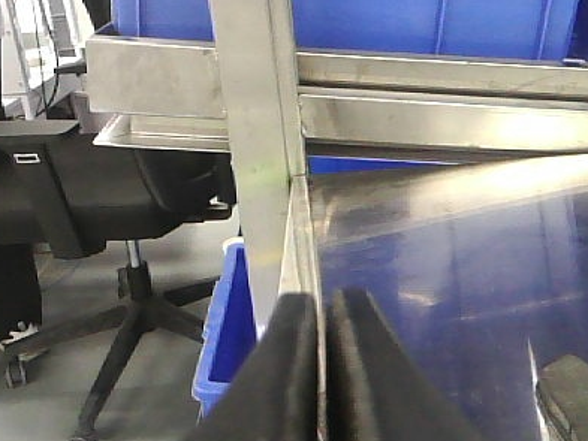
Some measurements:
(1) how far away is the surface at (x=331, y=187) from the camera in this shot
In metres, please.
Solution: 0.62 m
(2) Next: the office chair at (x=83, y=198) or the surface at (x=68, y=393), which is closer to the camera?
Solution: the office chair at (x=83, y=198)
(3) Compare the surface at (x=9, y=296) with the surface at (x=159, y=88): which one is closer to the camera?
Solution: the surface at (x=159, y=88)
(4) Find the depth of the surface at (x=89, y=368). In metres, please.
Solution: 1.82 m
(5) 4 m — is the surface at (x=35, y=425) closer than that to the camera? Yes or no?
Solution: yes
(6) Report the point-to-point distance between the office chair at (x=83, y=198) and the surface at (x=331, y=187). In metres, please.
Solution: 0.89 m
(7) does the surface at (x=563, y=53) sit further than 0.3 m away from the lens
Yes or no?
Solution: yes
